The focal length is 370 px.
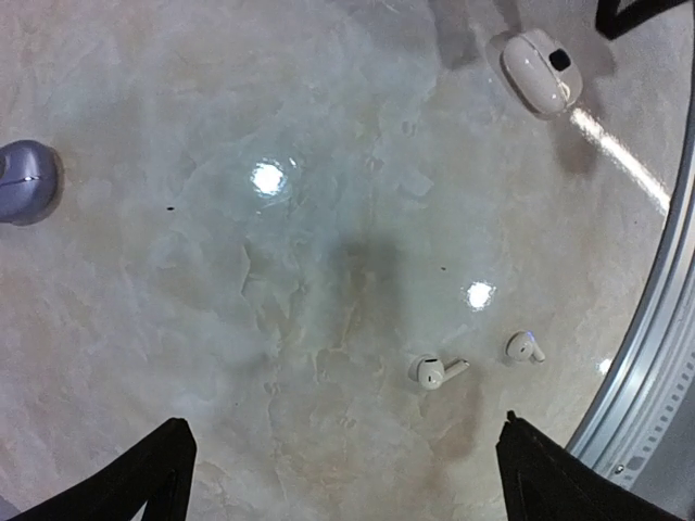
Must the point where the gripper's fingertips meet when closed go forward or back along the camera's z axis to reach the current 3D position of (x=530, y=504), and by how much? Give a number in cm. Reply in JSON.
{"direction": "back", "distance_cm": 1.7}

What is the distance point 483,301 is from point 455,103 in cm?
11.7

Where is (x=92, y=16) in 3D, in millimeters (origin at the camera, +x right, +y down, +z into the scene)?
(-165, -157, 168)

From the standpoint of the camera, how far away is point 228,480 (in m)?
0.204

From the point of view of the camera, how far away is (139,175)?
0.601 ft

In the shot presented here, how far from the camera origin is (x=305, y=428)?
0.205 metres

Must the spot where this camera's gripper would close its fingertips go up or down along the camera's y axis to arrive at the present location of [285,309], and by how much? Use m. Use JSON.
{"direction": "up", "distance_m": 0.023}

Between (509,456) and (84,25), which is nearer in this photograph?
(509,456)

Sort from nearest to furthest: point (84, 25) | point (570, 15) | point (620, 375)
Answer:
point (84, 25), point (570, 15), point (620, 375)

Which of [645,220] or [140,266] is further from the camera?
[645,220]

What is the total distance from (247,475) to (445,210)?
0.206 metres

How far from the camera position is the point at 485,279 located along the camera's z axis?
0.206 metres

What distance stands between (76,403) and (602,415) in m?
0.388

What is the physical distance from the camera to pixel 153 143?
182mm

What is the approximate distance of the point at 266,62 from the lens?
0.184 m

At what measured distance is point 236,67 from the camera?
182 millimetres

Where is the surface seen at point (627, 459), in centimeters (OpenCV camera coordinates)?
(26.1, 18.8, 23.6)

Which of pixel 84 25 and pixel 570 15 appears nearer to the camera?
pixel 84 25

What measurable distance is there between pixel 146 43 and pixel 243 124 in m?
0.087

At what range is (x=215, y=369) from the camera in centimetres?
19.7

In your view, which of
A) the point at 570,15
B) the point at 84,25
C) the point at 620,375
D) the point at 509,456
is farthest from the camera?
the point at 620,375

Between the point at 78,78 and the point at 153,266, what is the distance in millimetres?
133

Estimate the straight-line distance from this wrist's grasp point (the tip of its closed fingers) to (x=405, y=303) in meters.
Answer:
0.118

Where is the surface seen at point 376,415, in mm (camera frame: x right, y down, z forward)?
(19, 96, 208)

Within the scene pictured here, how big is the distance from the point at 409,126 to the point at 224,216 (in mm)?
112

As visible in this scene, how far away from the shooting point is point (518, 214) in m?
0.204

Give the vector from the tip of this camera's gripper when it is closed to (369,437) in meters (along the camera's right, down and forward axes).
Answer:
(0.015, 0.059, 0.116)
